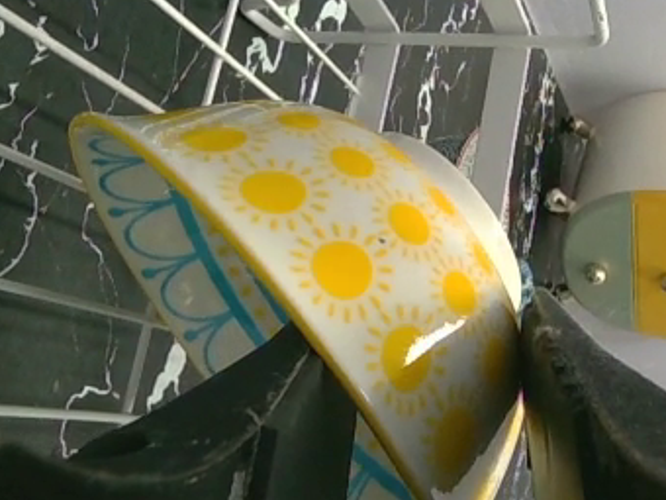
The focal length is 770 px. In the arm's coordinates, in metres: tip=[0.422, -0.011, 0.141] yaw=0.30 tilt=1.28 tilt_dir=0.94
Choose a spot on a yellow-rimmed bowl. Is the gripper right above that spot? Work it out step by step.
Yellow-rimmed bowl: at (255, 218)
Going straight down, the gripper lands at: (141, 257)
Gap right in the picture ≈ -0.040 m, after correcting for the viewing angle (in raw pixels, the point is right of the landing spot)
Gap up in the picture ≈ 0.026 m
Picture right, in the arm's axes = (cos(yaw), sin(yaw)) = (cos(0.30), sin(0.30)) = (0.955, 0.296)
Picture up, in the arm's axes = (-sin(yaw), cos(yaw)) = (-0.296, 0.955)
Move = gap right × picture right + gap up × picture up = -0.040 × (0.955, 0.296) + 0.026 × (-0.296, 0.955) = (-0.046, 0.013) m
Goal = tip + move = (0.422, -0.011) + (-0.046, 0.013) = (0.376, 0.002) m
Distance to move = √((-0.046)² + 0.013²) = 0.048 m
Lined up (within 0.02 m)? 0.048 ≥ 0.02, so no
